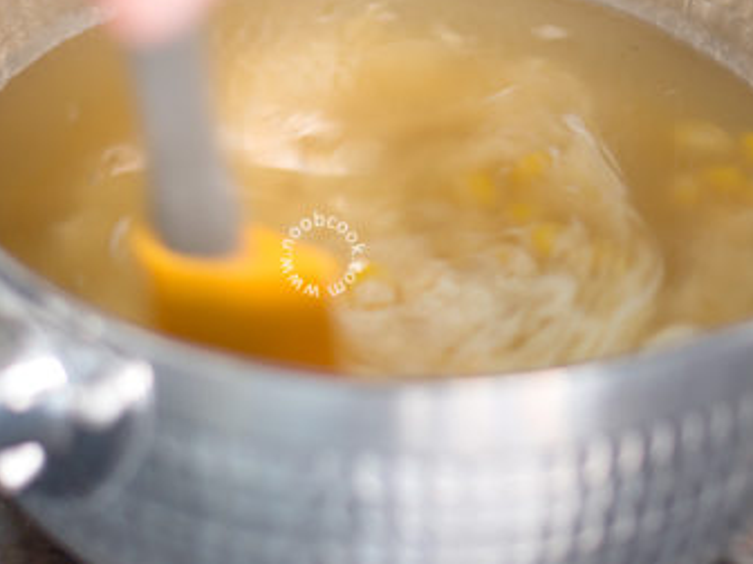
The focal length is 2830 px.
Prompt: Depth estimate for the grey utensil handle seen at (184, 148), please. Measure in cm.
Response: About 53.2 centimeters from the camera.

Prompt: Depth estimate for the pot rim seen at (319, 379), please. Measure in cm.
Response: About 47.1 centimeters from the camera.

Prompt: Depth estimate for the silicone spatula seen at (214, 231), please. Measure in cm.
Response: About 54.7 centimeters from the camera.

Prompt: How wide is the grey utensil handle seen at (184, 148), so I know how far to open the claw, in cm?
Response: Close to 1.3 centimeters.

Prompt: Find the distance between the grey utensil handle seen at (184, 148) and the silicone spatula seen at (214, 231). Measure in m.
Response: Looks like 0.022 meters.

